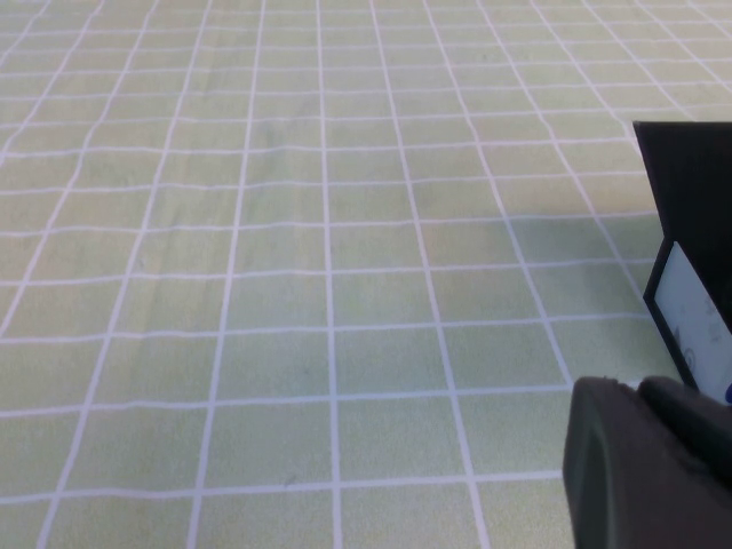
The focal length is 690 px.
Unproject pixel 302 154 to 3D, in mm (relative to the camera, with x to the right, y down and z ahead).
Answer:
(-37, -81, 430)

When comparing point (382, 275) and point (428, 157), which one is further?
point (428, 157)

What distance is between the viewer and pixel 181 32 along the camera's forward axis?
0.57 m

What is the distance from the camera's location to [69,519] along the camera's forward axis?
0.794ft

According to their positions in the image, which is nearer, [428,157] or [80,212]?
[80,212]

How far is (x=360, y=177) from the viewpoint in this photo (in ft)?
1.35

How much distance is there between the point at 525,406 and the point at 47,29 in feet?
1.68

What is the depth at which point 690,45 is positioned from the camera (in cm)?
57.1

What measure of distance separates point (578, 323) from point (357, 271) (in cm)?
10.8

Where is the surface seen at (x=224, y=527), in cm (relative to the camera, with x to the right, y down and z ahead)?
(-4.7, 8.4, 23.9)

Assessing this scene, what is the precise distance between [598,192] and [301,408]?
0.23 metres

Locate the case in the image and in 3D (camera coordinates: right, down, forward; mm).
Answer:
(692, 219), at (136, -27, 287)

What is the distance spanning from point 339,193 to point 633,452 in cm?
32.3

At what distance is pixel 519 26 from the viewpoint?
59.6 cm

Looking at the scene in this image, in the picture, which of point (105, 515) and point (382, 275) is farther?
point (382, 275)

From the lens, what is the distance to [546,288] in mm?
336

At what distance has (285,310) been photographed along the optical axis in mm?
323

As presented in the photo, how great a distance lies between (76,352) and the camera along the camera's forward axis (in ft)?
0.99
